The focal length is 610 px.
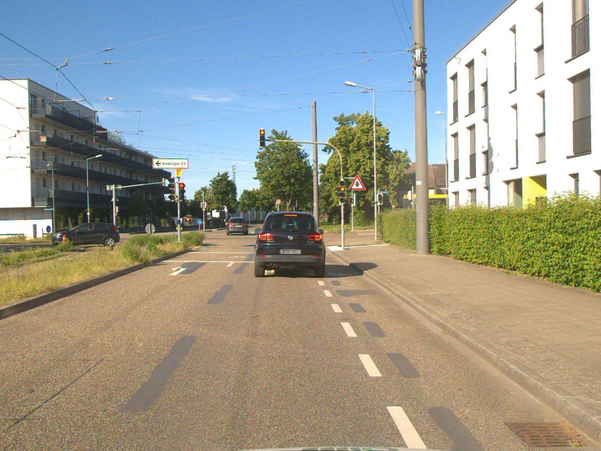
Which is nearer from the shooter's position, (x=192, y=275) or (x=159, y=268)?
(x=192, y=275)

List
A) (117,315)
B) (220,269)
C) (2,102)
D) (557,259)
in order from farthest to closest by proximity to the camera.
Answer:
1. (2,102)
2. (220,269)
3. (557,259)
4. (117,315)

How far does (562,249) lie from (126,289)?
889 cm

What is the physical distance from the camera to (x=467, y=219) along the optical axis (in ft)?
58.8

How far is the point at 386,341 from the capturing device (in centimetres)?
765

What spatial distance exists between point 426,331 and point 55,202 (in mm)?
65290

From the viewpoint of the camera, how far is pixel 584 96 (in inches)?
720

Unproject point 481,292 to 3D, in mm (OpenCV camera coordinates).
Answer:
(3337, 1167, 11083)

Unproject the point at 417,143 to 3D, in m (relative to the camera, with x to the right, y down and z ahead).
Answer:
(4.28, -2.84, 22.07)

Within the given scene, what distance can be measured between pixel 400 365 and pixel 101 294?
24.5ft

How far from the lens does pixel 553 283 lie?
11896mm

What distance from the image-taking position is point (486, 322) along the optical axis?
8.18 m

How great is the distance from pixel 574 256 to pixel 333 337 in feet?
19.4

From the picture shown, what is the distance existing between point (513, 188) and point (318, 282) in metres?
13.0

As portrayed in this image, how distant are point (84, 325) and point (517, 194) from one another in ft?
65.9

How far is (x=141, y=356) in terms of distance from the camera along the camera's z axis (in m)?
6.73

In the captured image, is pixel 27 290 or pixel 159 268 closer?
pixel 27 290

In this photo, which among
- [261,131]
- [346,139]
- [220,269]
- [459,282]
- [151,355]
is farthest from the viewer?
[346,139]

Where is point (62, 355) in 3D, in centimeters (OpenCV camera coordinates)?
(-262, 136, 675)

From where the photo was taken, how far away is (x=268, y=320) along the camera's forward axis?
9055mm

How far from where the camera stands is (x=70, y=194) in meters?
73.0

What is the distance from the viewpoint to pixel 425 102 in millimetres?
22042

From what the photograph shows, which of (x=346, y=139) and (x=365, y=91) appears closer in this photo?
(x=365, y=91)
